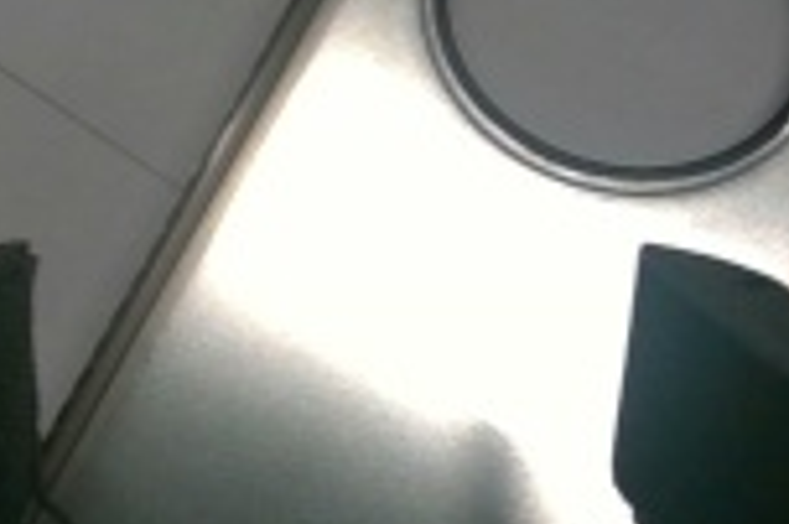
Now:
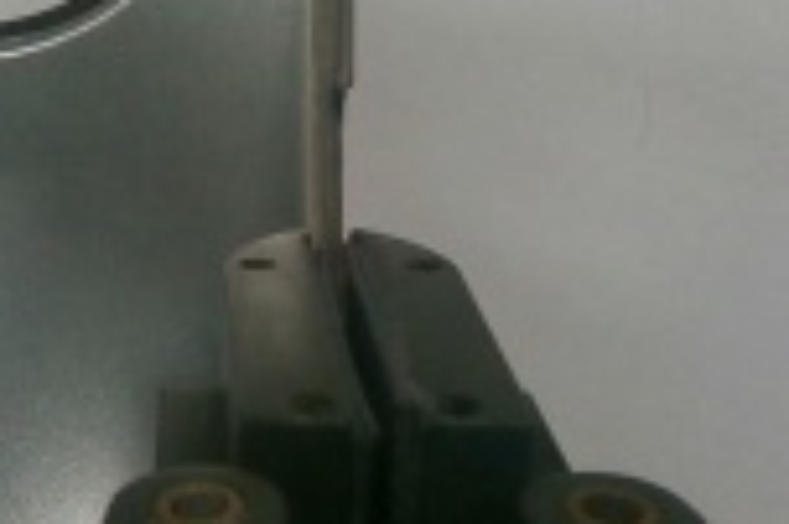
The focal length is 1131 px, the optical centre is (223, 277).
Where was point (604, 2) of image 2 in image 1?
out of view
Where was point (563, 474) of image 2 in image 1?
on the gripper
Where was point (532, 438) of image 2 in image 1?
on the gripper
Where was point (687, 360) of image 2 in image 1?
out of view
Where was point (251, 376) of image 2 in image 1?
on the gripper
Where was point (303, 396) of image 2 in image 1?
on the gripper
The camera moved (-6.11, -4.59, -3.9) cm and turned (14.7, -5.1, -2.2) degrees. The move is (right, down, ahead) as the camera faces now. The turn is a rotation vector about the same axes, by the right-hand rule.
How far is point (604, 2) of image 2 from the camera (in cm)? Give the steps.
Same point in image 1: out of view, so can't triangulate
Depth by eye ≈ 27.0 cm
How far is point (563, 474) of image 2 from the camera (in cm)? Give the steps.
Same point in image 1: it moves with the camera, so can't triangulate
Depth by eye ≈ 7.7 cm
